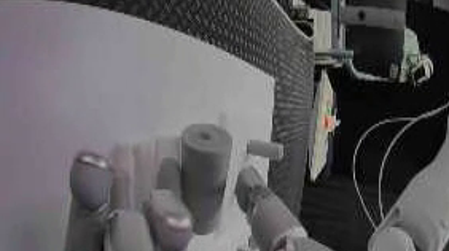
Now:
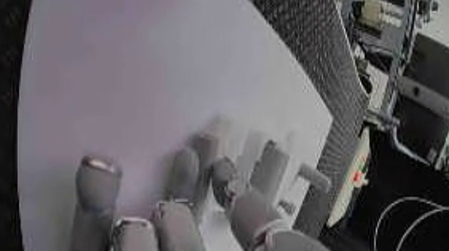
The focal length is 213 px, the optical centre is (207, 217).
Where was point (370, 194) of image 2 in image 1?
[343, 133]
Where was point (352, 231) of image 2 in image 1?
[338, 173]
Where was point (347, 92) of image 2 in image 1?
[287, 48]
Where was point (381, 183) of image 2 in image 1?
[350, 117]
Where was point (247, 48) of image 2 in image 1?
[142, 62]
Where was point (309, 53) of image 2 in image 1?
[225, 28]
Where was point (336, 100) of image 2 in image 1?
[276, 61]
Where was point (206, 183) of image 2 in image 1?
hidden
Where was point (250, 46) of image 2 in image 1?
[145, 59]
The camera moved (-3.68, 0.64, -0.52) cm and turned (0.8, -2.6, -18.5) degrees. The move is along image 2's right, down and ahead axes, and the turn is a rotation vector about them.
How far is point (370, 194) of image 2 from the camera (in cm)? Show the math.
In image 1: (343, 133)
Lens distortion: too large to triangulate
Estimated depth ≈ 191.9 cm
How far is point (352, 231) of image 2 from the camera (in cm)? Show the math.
In image 1: (338, 173)
Lens distortion: too large to triangulate
Estimated depth ≈ 206.6 cm
